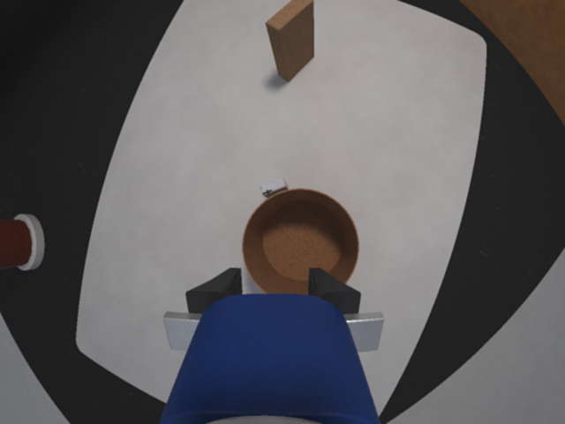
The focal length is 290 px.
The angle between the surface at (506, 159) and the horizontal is 0 degrees.
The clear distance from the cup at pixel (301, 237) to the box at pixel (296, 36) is 13.3 cm.
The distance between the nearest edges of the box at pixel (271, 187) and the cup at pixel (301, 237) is 0.6 cm.
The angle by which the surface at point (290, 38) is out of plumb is 0 degrees.
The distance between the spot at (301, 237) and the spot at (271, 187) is 7.6 cm.
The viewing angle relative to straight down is 6 degrees.
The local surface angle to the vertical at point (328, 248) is 90 degrees.
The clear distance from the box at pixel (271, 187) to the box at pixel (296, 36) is 11.9 cm.
